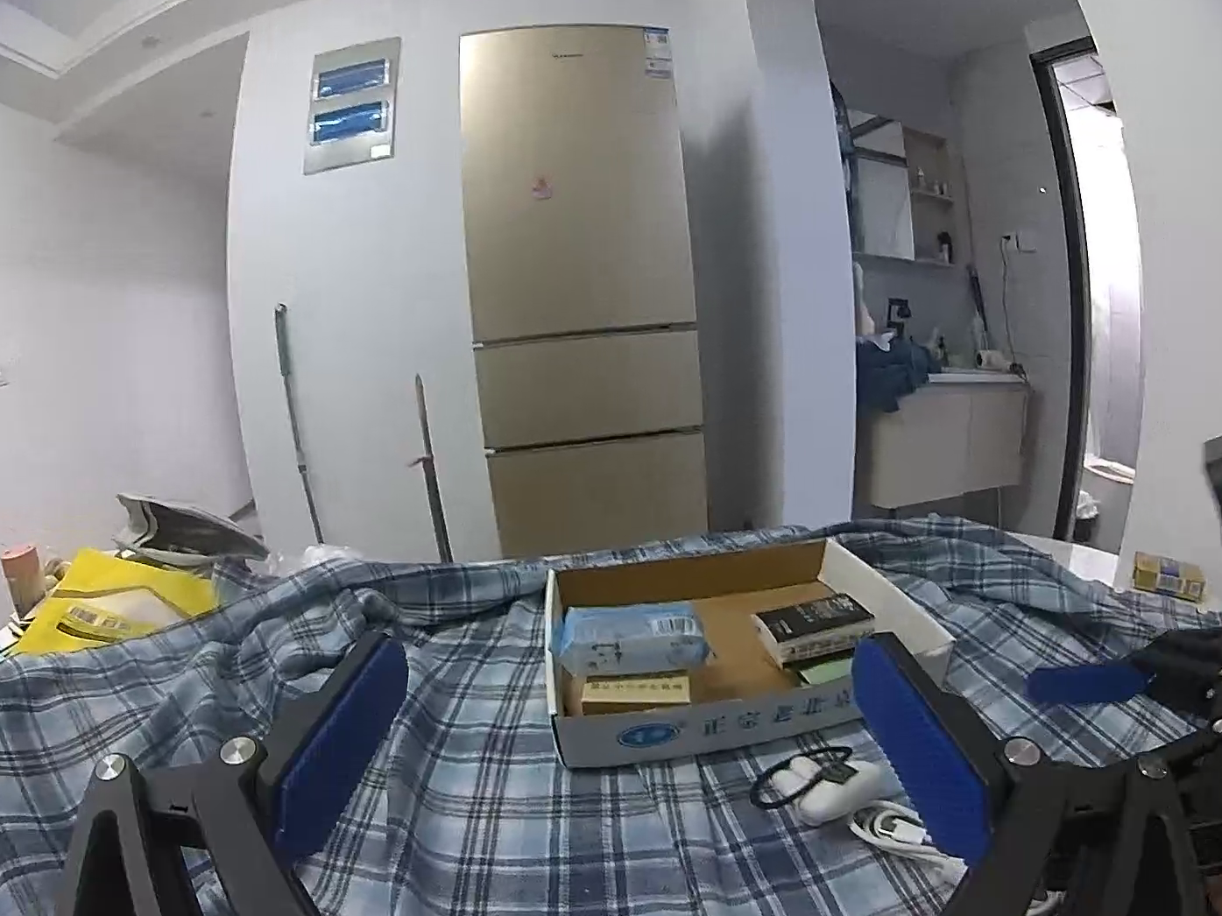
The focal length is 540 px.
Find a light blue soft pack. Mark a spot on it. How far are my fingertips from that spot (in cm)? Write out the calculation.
Where the fingertips would meet: pixel (629, 620), depth ≈ 13.1 cm
Light blue soft pack: pixel (628, 637), depth ≈ 27.0 cm
Ahead = object depth - fingertip depth = 27.0 - 13.1 = 13.9 cm
Right of the fingertips ≈ -0.1 cm
Down from the fingertips ≈ 4.7 cm
Distance = √(ahead² + right² + down²) = √(13.9² + (-0.1)² + 4.7²) = 14.7 cm
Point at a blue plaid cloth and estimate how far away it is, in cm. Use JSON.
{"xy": [491, 883], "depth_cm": 18.5}
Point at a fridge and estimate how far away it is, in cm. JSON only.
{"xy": [579, 266], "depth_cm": 115.6}
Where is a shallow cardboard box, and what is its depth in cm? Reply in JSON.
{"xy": [720, 582], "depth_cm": 44.3}
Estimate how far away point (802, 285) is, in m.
1.333
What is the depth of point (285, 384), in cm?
151.6
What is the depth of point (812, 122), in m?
1.217
